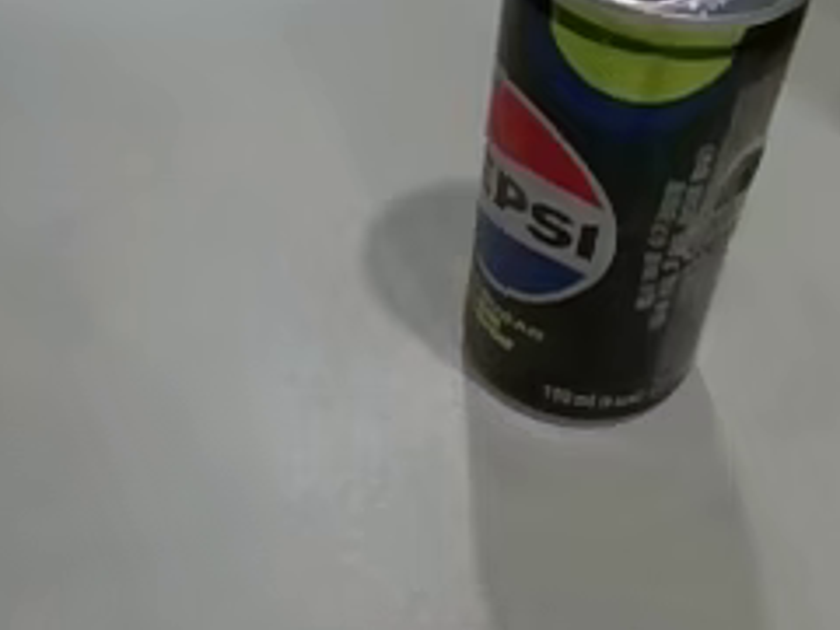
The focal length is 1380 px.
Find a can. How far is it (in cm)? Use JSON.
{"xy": [645, 47], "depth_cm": 21.6}
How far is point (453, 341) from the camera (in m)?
0.301
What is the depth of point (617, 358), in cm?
27.1
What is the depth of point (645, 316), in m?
0.263
